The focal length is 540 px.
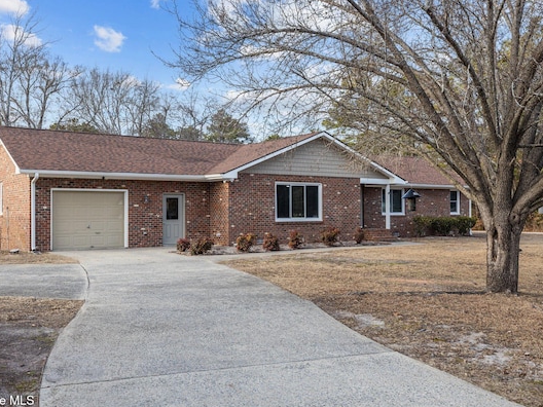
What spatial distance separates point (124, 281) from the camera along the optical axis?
10.5m

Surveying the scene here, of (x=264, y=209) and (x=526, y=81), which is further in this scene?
(x=264, y=209)

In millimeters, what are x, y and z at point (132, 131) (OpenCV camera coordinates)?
(-10884, -5662, 41775)

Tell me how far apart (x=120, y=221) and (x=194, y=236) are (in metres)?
2.77

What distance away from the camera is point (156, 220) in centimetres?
1910

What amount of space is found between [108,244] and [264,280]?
9.56 metres

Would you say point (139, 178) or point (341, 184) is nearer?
point (139, 178)

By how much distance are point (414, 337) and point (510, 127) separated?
3.98 meters

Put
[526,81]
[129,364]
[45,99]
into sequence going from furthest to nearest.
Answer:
1. [45,99]
2. [526,81]
3. [129,364]

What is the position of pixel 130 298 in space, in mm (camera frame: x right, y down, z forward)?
(-2275, 1530, 8616)

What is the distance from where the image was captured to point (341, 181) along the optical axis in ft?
70.3

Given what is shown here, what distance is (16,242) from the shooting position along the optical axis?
59.9ft

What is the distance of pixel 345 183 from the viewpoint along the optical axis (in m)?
21.5

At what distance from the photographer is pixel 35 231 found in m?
17.0

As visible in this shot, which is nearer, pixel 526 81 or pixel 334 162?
pixel 526 81

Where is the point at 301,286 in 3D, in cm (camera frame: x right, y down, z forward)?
(56, 153, 988)

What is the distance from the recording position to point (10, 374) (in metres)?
4.85

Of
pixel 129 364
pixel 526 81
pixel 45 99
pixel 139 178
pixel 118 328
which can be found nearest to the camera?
pixel 129 364

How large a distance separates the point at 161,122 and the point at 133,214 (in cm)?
2488

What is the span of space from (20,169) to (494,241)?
1344cm

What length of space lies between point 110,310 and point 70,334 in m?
1.39

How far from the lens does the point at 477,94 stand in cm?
863

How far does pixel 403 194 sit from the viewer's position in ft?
83.1
